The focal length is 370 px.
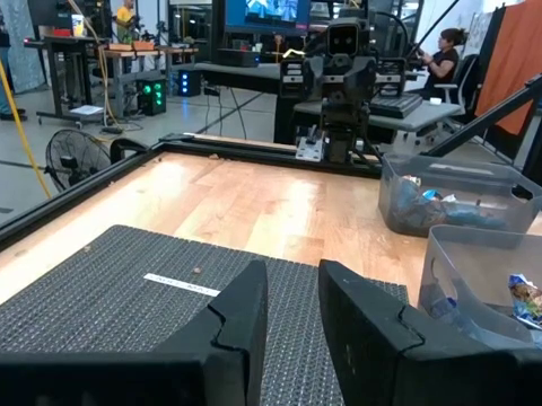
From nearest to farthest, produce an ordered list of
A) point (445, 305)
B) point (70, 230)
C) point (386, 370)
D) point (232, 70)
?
point (386, 370), point (445, 305), point (70, 230), point (232, 70)

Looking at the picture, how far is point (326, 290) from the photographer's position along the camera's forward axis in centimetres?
9.7

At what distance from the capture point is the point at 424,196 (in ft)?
1.620

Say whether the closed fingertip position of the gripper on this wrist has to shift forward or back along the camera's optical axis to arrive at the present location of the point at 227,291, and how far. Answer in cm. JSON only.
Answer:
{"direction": "back", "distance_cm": 2.8}

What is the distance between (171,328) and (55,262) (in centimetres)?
16.5

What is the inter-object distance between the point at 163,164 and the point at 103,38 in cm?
345.7

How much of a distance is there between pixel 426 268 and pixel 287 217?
22.1cm

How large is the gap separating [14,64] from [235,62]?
356.8 cm

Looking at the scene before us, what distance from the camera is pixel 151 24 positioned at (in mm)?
3776

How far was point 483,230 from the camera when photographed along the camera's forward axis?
34.8 centimetres

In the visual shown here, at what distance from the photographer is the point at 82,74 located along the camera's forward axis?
347.3 centimetres

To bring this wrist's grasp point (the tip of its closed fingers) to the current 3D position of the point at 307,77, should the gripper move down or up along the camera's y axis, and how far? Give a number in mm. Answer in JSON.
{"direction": "up", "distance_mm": 200}

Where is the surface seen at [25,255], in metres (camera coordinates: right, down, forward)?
(-0.265, 0.057, 0.381)

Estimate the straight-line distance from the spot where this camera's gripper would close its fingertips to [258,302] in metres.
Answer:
0.034

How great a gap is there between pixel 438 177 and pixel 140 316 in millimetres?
510

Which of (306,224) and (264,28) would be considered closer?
(306,224)

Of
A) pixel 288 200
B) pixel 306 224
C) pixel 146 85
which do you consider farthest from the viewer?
pixel 146 85

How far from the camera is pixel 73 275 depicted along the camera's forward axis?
0.358 metres

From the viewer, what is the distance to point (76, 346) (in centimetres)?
27.7

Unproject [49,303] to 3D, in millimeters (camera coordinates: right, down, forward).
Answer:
(-199, 91, 317)

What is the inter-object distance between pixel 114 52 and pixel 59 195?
132.38 inches

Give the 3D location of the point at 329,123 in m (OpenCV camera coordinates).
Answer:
(0.112, -0.155, 0.718)

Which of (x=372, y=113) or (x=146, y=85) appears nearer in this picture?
(x=372, y=113)

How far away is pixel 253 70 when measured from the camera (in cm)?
120.0

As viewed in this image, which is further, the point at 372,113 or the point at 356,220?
the point at 372,113

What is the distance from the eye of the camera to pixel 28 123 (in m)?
3.426

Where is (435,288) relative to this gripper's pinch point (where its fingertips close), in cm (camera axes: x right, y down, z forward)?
(14.0, 5.6, 21.9)
